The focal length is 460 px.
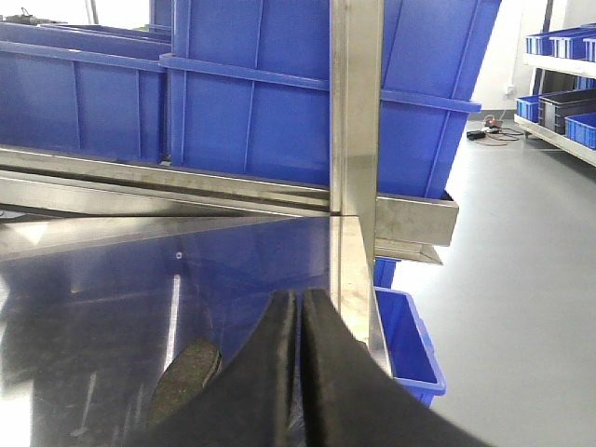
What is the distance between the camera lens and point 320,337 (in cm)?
9.4

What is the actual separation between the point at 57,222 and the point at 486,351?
4.551ft

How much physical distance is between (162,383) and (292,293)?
24.9cm

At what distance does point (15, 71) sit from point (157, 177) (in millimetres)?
288

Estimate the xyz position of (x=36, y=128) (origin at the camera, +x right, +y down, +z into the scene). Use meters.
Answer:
(-0.424, -0.132, 0.758)

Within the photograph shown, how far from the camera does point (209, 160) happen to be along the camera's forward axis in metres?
0.722

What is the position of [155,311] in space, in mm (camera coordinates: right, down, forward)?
(-132, 96, 431)

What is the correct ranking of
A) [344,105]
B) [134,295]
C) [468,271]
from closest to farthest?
[134,295] → [344,105] → [468,271]

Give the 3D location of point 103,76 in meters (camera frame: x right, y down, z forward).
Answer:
(-0.296, -0.203, 0.712)

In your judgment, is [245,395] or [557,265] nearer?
[245,395]

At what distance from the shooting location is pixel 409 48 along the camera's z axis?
0.644 meters

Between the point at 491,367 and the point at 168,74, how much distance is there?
1.313m

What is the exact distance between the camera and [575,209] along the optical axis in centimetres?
260.8

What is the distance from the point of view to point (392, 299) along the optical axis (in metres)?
1.246

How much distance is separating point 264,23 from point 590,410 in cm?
135.6

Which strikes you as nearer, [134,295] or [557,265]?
[134,295]

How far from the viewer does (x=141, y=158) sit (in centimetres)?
76.8

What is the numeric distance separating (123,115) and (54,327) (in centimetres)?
41.8

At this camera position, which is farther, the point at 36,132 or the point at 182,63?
the point at 36,132

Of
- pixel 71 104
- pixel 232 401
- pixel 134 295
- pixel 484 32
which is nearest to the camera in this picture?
pixel 232 401

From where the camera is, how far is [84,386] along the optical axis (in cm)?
34.3

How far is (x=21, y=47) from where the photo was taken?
2.270ft

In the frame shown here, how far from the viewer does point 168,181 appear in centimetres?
68.4
